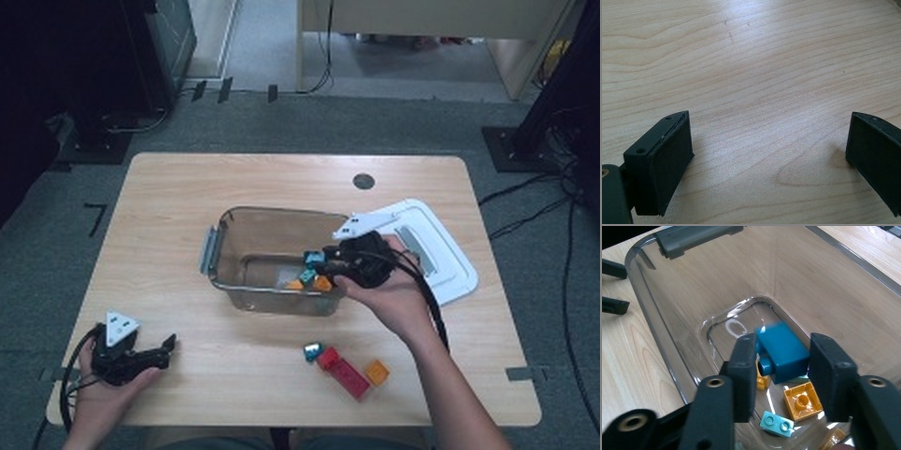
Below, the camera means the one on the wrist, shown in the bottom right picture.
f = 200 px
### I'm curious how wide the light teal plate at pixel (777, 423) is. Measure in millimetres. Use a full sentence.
The real-world width of the light teal plate at pixel (777, 423) is close to 20 mm.

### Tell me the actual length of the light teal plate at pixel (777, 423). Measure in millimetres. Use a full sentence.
Lengthwise, the light teal plate at pixel (777, 423) comes in at around 34 mm.

